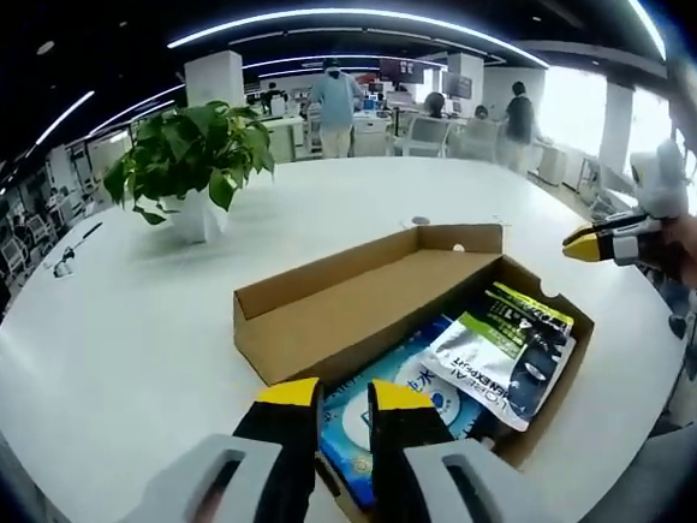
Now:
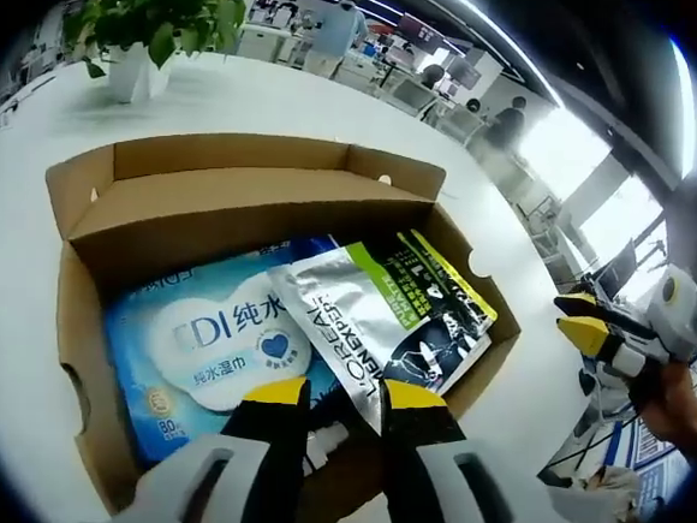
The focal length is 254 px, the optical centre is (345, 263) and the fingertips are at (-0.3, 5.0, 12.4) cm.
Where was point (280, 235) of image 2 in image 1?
[413, 329]
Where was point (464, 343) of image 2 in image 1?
[555, 351]
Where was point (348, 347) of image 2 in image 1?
[482, 385]
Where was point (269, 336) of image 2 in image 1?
[430, 396]
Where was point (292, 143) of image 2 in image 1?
[375, 245]
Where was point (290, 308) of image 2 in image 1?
[440, 374]
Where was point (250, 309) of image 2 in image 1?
[411, 384]
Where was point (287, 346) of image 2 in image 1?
[443, 399]
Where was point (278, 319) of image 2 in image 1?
[432, 384]
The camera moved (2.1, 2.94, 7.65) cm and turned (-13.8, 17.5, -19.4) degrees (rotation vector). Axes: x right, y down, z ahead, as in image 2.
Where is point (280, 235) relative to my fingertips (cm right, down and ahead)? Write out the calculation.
Same point in image 1: (413, 329)
Lens distortion: too large to triangulate
Depth by eye: about 16.4 cm
Right of the camera = (x - centre x) * depth / focal length = (280 - 345) * 16.4 / 254 = -4.2 cm
Down from the camera = (y - centre y) * depth / focal length = (235 - 263) * 16.4 / 254 = -1.8 cm
Offset = (right, down, depth) - fingertips = (-4.2, -1.8, 16.4) - (-0.3, 5.0, 12.4) = (-3.9, -6.8, 4.0) cm
Would closing now pinch that exact spot? no
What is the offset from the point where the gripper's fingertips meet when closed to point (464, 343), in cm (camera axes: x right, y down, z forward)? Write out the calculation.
Same point in image 1: (555, 351)
Lens distortion: too large to triangulate
Depth by eye: about 17.2 cm
Right of the camera: about 9.1 cm
Down from the camera: about 6.1 cm
Offset = (right, down, depth) - fingertips = (9.1, 6.1, 17.2) - (-0.3, 5.0, 12.4) = (9.4, 1.1, 4.8) cm
Would closing now pinch that exact spot? no
